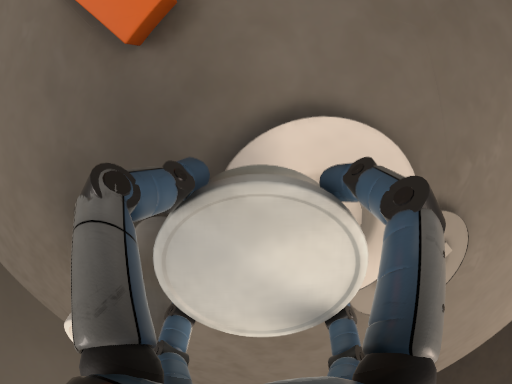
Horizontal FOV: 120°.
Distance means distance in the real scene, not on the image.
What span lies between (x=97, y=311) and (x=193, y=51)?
191 millimetres

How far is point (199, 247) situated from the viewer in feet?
0.365

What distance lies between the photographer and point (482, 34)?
0.433 feet

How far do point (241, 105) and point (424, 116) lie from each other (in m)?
0.168

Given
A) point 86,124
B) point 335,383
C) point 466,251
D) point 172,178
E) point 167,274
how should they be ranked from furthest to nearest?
point 466,251 > point 86,124 > point 167,274 > point 172,178 > point 335,383

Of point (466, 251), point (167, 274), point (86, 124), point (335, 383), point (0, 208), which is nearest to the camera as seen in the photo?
point (335, 383)

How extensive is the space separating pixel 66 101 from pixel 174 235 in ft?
0.683

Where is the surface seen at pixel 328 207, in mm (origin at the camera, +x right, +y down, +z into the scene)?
(30, 6, 98)

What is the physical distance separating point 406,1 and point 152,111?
0.805 ft

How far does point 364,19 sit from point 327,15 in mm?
32

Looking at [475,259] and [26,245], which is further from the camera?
[26,245]

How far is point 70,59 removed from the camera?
166mm

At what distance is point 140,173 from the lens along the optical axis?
7.6cm

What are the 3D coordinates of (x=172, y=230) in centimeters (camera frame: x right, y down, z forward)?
(-3.8, 1.7, 10.5)

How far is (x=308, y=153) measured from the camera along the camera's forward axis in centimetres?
18.9

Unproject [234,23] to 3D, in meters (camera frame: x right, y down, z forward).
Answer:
(-0.017, -0.131, 0.158)

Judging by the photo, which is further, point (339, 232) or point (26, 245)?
point (26, 245)

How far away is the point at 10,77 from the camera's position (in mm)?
166

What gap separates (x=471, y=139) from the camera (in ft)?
0.605

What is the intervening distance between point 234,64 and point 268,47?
3.0 cm

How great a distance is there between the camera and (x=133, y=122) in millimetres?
197

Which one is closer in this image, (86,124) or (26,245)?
(86,124)

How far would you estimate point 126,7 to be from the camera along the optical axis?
129mm
